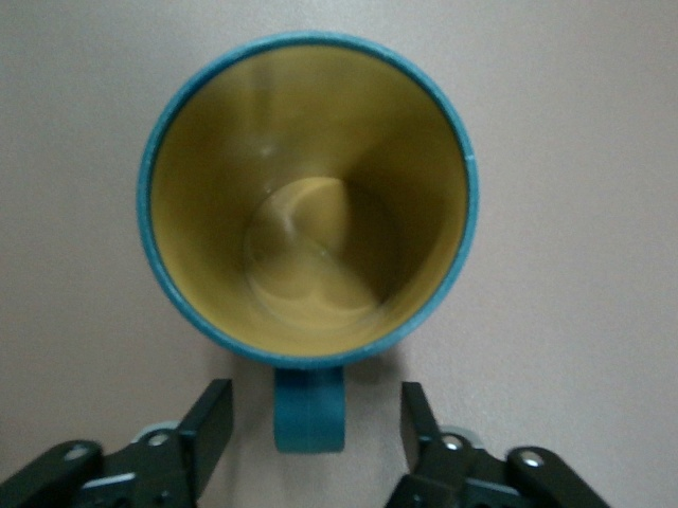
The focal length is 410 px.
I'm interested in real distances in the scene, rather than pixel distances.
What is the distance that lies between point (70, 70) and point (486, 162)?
21.0 centimetres

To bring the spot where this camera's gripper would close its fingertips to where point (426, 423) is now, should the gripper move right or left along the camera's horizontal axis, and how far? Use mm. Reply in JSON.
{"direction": "right", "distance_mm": 36}

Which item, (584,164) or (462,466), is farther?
(584,164)

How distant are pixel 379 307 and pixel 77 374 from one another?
0.452ft

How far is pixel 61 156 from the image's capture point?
19.5 cm

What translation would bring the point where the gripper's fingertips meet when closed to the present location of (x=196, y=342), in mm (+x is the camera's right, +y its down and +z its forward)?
(-55, -24, 20)

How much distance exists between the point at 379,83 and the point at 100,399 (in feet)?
0.573

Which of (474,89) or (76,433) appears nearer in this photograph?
(76,433)

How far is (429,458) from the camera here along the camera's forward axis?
0.105 meters

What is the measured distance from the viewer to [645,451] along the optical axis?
181 millimetres

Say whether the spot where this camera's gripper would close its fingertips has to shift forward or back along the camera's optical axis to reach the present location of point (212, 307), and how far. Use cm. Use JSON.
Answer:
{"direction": "back", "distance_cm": 5.5}

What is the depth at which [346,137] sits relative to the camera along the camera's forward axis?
14.8 cm

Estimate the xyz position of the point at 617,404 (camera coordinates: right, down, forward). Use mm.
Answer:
(124, 66, 183)

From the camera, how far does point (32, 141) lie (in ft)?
0.643

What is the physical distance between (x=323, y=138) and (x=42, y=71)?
0.157 meters

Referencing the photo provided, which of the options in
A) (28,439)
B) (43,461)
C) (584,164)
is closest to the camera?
(43,461)

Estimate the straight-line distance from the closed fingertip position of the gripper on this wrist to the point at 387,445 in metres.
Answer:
0.039

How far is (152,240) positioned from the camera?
0.094 m

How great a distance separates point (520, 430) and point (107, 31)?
27.6cm

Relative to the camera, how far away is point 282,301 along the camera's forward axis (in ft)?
0.612

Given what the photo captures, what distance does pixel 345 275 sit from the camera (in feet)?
0.621

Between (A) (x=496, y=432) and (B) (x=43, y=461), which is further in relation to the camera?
(A) (x=496, y=432)

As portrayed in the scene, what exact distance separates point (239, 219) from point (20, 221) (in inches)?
4.26

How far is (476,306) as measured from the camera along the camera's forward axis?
18.9 centimetres

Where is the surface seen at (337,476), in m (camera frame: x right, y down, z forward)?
(-0.002, 0.095, 0.177)

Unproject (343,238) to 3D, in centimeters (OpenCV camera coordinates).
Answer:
(0.1, -0.9, 19.2)

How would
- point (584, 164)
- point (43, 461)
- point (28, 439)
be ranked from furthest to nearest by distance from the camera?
1. point (584, 164)
2. point (28, 439)
3. point (43, 461)
